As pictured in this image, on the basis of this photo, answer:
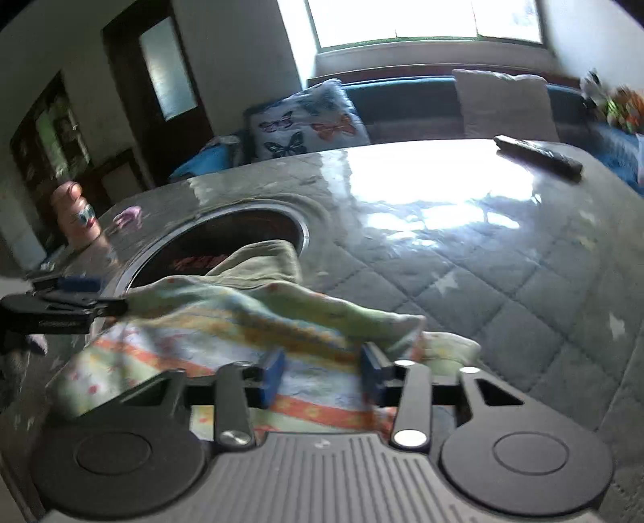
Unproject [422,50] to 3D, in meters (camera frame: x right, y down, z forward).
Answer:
(0.784, -1.805, 1.742)

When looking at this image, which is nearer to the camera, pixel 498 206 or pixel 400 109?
pixel 498 206

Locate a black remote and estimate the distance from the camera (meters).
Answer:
(537,157), 0.343 meters

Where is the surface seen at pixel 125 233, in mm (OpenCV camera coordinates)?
(-377, -88, 476)

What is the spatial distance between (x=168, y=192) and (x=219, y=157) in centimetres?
108.9

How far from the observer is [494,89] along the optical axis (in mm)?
1197

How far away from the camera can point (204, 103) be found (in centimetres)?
183.8

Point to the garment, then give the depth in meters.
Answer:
[226,318], 0.190 meters

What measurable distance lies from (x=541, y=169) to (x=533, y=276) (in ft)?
0.839

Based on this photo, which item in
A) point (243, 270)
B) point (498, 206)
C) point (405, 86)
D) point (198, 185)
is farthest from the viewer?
point (405, 86)

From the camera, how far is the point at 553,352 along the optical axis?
0.139 metres

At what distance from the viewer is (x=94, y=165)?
2334mm

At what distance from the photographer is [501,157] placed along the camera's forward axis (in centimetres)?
37.2

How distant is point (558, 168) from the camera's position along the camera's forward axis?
31.5 centimetres

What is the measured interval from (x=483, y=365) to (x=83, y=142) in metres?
3.681

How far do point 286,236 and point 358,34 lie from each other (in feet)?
8.444

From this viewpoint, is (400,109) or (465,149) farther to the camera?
(400,109)

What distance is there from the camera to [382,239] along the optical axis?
26.2cm

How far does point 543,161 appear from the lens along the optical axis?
1.103ft
